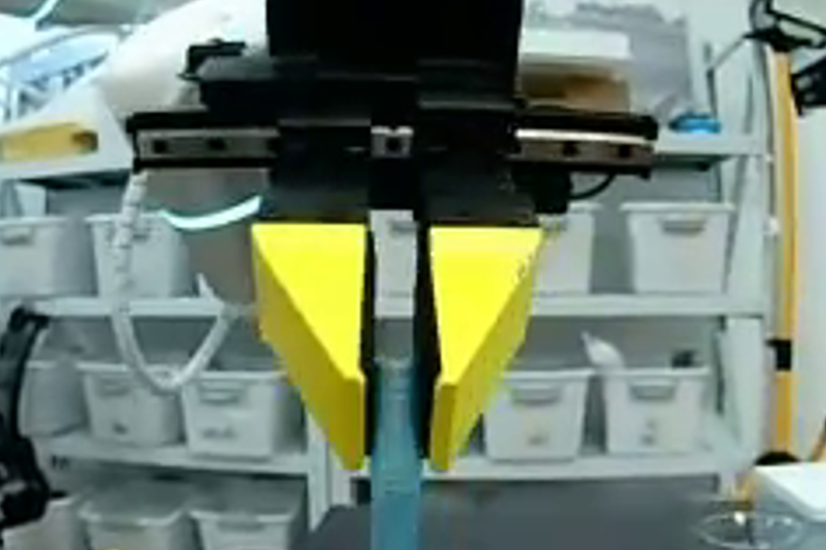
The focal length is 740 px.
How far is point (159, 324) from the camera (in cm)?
233.3
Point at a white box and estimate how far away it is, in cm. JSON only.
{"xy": [677, 239], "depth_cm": 179.0}
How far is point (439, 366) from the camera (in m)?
0.10
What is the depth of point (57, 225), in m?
1.96
